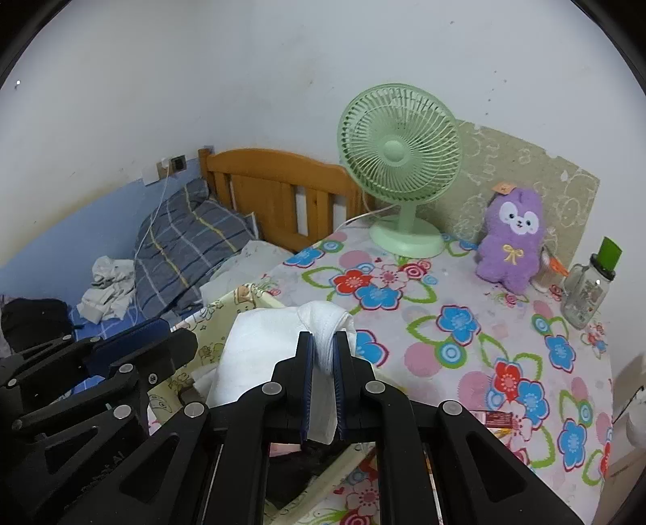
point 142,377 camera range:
79 millimetres
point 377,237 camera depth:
522 millimetres
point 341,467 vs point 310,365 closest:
point 310,365
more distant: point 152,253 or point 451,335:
point 152,253
